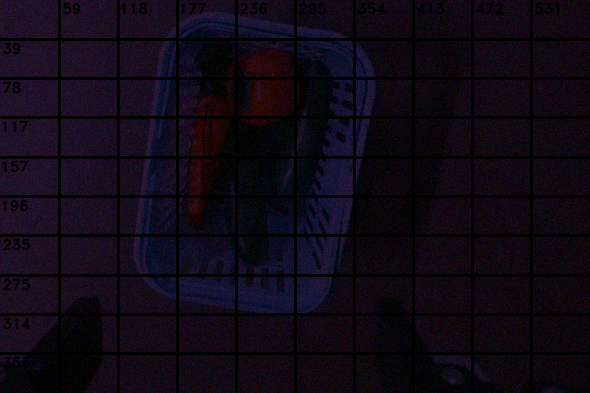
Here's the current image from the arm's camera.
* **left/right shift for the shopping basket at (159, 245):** Left: 4.2 in
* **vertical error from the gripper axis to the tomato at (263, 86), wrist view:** Up: 2.8 in
